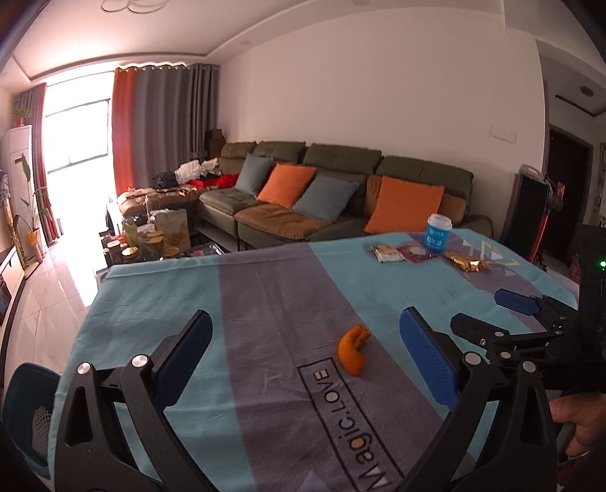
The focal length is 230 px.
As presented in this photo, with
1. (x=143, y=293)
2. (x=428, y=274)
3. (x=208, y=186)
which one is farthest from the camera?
(x=208, y=186)

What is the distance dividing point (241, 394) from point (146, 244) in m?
0.996

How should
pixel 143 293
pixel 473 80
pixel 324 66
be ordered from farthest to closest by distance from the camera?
pixel 324 66, pixel 473 80, pixel 143 293

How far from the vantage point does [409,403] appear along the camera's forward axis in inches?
6.85

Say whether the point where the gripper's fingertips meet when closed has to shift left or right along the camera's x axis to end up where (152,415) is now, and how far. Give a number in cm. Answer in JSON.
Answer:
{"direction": "left", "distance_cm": 4.1}

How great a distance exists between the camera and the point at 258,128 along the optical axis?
271.0cm

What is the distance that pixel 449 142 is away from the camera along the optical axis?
137.1 centimetres

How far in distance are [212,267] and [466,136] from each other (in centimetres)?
180.1

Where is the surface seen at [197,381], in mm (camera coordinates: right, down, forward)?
(-111, 140, 188)

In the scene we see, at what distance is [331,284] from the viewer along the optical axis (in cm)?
36.7

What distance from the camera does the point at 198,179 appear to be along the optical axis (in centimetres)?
258.2

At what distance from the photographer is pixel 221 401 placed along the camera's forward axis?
173 millimetres

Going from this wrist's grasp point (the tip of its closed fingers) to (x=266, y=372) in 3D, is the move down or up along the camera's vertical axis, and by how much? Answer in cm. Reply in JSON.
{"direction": "down", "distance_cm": 9.8}

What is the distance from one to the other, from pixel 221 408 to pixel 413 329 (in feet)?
0.602

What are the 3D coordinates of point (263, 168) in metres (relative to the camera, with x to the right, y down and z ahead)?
(-0.412, -0.746, 2.178)

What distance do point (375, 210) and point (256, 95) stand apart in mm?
2359

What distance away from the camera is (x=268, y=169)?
216.8 cm

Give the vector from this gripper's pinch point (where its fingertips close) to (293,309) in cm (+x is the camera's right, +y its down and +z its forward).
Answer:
(-1.6, 5.4, 17.7)

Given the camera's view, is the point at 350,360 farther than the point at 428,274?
No

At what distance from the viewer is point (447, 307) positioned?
1.018ft

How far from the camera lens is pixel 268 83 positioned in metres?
2.396

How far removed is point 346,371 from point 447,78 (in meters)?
1.996

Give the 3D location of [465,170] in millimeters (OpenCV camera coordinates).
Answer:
(1130, -522, 1306)

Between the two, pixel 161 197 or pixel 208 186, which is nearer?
pixel 161 197

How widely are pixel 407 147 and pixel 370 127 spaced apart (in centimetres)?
38.1

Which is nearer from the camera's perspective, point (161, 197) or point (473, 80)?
point (473, 80)

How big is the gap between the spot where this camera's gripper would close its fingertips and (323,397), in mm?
128
